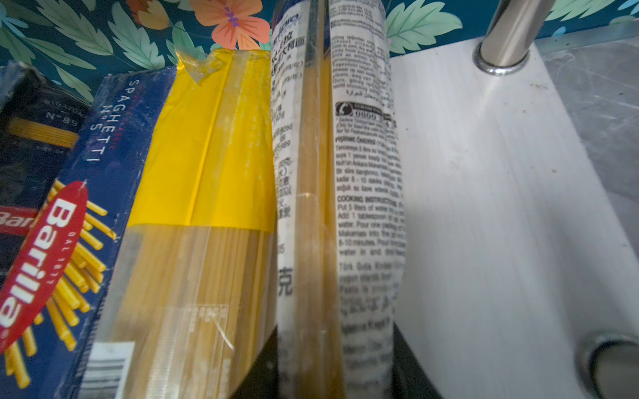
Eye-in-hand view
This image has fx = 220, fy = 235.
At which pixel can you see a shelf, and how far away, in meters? (x=484, y=207), 0.116 m
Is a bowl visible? No.
